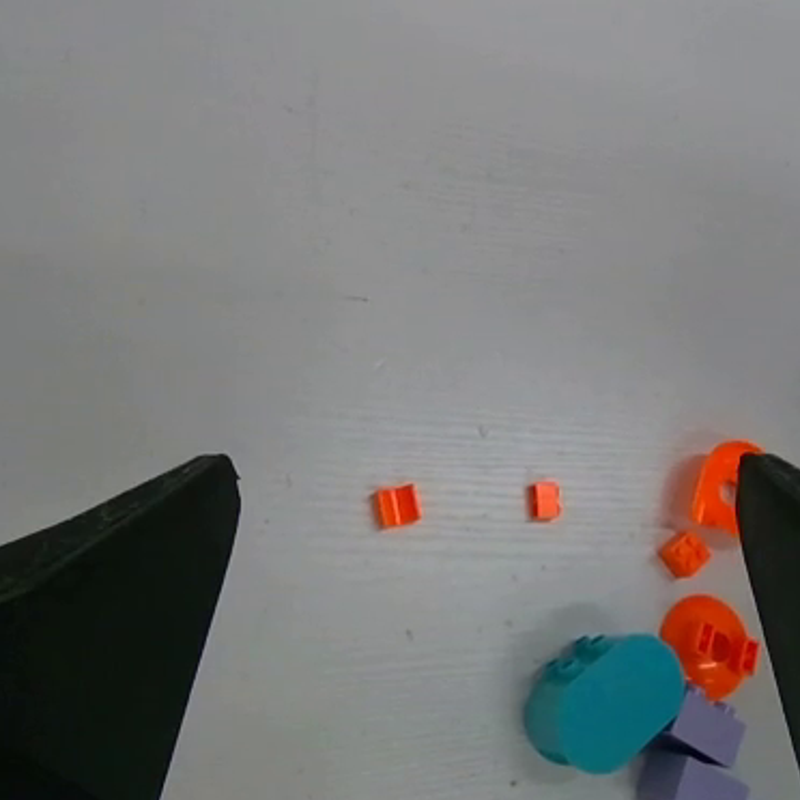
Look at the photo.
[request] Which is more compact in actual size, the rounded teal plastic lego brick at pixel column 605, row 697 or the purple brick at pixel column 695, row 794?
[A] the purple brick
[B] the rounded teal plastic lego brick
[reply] [A]
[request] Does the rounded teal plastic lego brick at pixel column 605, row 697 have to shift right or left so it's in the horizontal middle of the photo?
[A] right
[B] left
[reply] [B]
